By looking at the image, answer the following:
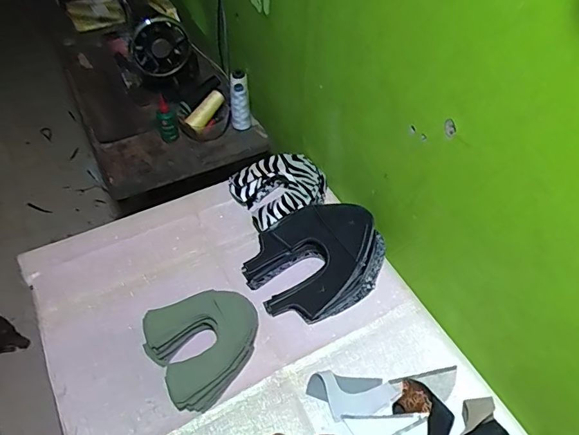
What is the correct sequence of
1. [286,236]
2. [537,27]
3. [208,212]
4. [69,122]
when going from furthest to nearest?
[69,122] → [208,212] → [286,236] → [537,27]

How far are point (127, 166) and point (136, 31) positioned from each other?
304 mm

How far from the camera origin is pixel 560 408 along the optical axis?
0.603 meters

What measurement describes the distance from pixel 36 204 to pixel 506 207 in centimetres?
207.0

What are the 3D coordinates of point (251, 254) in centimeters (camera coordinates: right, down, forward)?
(-7.1, 7.0, 84.1)

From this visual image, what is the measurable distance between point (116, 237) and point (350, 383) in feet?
1.731

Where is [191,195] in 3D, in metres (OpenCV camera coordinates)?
(-0.211, -0.048, 0.958)

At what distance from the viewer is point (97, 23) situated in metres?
1.612

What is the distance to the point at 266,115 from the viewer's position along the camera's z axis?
1.404m

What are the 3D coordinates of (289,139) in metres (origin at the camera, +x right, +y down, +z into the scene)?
(0.001, -0.233, 1.340)

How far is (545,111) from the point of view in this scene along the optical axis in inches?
18.04

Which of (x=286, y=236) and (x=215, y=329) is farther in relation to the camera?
(x=286, y=236)

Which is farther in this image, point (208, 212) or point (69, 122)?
point (69, 122)

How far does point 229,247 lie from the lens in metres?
0.884

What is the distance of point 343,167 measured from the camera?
36.56 inches

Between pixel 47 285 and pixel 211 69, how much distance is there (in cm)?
70.9

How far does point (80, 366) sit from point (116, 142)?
1.862ft

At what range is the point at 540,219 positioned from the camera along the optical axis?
50.7 cm

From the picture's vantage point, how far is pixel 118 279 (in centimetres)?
82.1

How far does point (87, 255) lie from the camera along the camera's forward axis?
0.857 meters

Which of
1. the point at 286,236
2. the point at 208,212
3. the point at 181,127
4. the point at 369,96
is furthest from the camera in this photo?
the point at 181,127

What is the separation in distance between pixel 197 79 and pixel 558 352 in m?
1.055

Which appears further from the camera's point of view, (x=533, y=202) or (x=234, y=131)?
(x=234, y=131)
